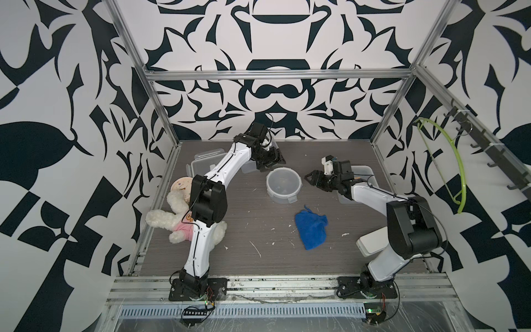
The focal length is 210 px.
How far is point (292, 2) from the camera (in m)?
0.75
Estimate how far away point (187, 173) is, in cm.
104.9
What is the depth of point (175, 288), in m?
0.75
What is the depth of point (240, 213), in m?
0.94
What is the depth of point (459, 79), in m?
0.73
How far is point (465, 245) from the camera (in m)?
0.70
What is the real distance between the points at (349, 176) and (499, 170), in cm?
38.7
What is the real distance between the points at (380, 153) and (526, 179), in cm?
72.0
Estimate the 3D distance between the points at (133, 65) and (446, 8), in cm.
122.4
